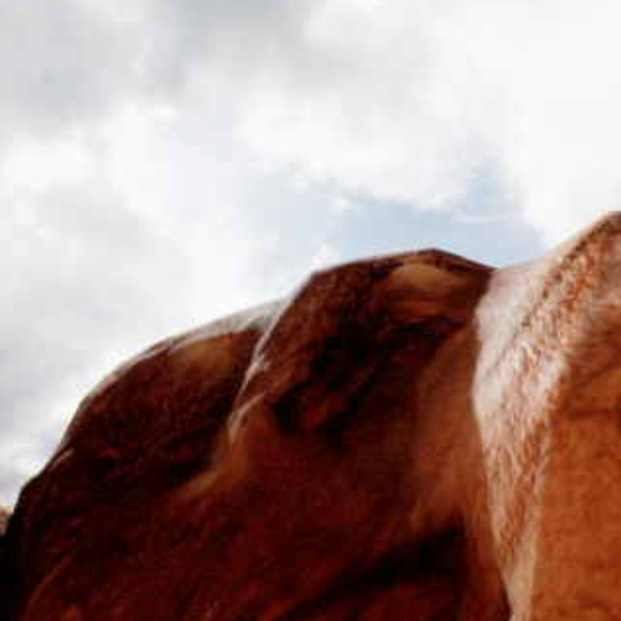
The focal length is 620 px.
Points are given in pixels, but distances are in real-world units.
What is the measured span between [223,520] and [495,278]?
4173 mm

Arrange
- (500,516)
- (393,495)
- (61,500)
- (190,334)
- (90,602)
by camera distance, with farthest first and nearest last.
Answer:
(190,334), (61,500), (90,602), (393,495), (500,516)

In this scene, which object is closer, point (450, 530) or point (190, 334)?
point (450, 530)

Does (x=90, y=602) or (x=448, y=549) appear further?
(x=90, y=602)

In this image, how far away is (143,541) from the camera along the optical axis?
8.39 meters

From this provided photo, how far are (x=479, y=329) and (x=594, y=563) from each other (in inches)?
129

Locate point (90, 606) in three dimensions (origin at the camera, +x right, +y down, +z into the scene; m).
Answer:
(-2.66, 3.62, 8.18)

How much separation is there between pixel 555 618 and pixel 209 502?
495cm

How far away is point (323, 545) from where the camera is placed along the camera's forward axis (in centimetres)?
619

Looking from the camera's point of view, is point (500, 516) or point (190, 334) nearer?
point (500, 516)

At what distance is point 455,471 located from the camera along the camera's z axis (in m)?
5.41

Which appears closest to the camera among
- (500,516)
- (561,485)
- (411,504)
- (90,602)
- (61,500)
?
(561,485)

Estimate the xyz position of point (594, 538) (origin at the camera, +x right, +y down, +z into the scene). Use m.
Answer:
(1.60, 1.27, 3.46)

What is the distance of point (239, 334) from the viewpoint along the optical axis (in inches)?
438

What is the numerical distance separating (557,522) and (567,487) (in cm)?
21

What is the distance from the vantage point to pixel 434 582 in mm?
5307

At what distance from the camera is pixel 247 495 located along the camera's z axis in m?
7.12

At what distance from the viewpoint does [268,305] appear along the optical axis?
39.3ft

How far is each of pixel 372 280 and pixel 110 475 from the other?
5881 mm

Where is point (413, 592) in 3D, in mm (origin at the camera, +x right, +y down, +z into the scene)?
(882, 2357, 5346)

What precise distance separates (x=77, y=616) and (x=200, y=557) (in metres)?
2.28

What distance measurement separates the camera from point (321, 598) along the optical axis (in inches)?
225

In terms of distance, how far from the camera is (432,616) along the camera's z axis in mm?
5074
